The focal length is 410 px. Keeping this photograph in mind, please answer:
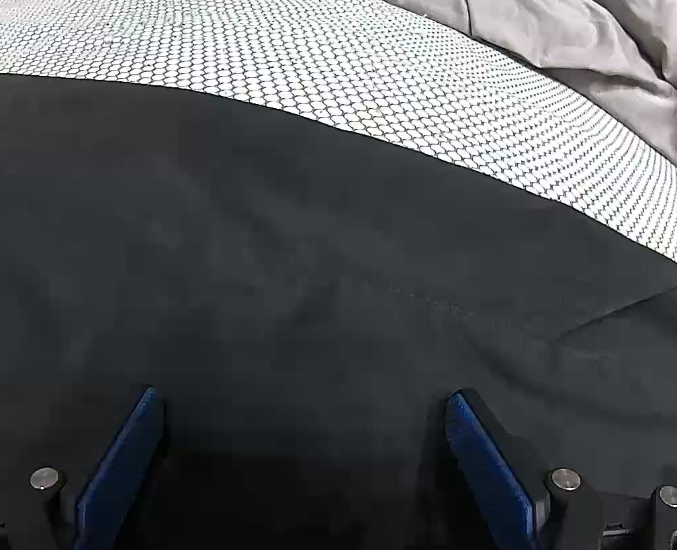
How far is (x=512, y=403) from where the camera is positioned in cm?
13.5

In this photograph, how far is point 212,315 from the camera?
13.4 cm

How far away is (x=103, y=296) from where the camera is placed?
12.8cm

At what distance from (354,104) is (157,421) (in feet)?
0.797

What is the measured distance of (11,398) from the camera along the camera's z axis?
0.326ft

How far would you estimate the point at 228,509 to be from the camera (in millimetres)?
99

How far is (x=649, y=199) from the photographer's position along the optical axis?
1.057 feet

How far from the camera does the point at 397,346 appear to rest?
0.461 ft

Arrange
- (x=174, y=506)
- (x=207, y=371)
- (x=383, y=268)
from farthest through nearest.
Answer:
(x=383, y=268)
(x=207, y=371)
(x=174, y=506)

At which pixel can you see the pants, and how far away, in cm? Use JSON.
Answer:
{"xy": [218, 241], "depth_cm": 15.0}

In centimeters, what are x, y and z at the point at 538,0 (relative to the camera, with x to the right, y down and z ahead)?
(26.8, -35.4, 40.4)

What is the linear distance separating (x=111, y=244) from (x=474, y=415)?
137 millimetres

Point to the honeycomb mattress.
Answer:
(286, 46)

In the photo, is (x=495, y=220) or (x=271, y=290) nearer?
(x=271, y=290)

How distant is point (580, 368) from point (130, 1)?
0.529m

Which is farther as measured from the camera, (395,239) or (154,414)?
(395,239)

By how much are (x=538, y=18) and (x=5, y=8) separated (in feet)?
2.298

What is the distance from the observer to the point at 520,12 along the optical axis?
0.411 m

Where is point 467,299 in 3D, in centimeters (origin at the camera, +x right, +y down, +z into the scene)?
(5.1, 1.0, 15.8)
